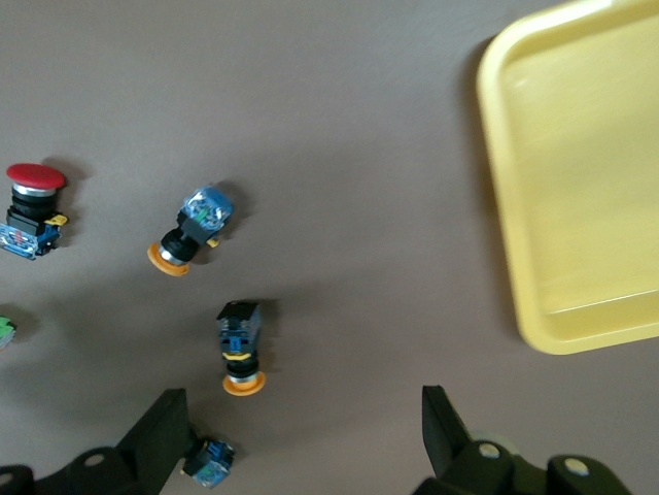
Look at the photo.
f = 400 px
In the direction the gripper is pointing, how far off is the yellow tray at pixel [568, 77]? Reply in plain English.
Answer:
Projected onto the approach axis, the distance from the fingertips to the yellow tray at pixel [568, 77] comes to 5.9 inches.
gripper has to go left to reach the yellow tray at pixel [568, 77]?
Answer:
No.
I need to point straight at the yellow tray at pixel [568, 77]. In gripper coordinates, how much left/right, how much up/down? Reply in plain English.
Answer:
The in-plane displacement from the gripper axis to the yellow tray at pixel [568, 77] amounts to 7.5 inches right and 6.8 inches up.
